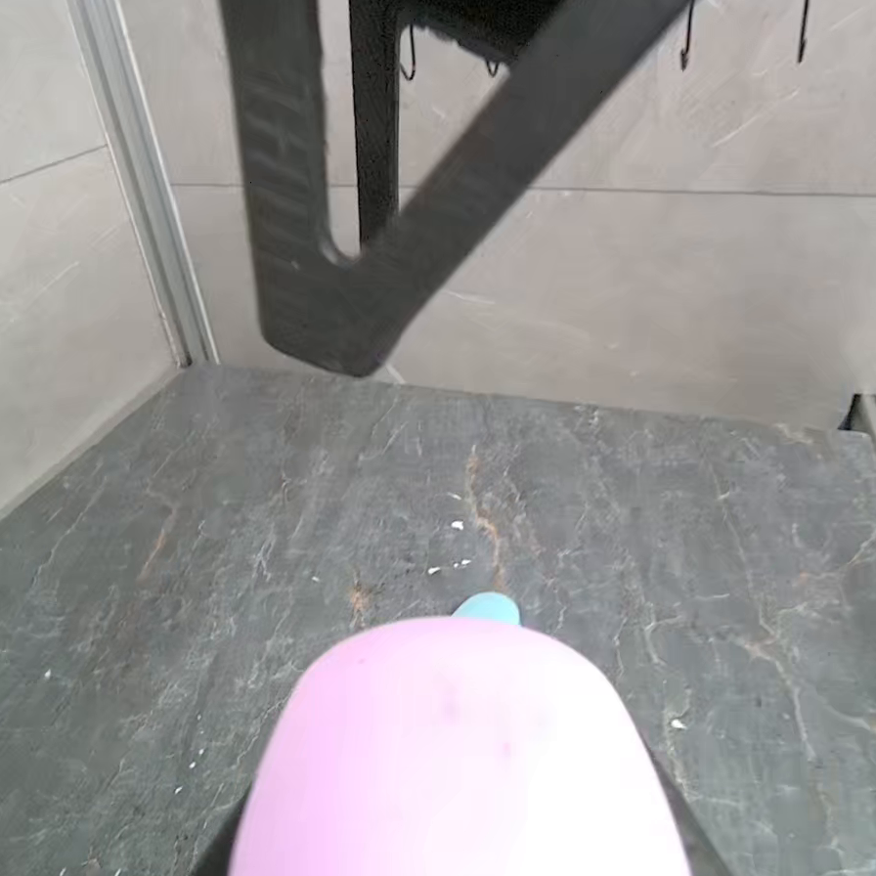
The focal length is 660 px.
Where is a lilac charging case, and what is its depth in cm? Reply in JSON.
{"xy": [459, 874], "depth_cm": 5.6}
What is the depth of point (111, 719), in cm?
39.7
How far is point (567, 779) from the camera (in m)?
0.065
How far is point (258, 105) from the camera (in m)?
0.075
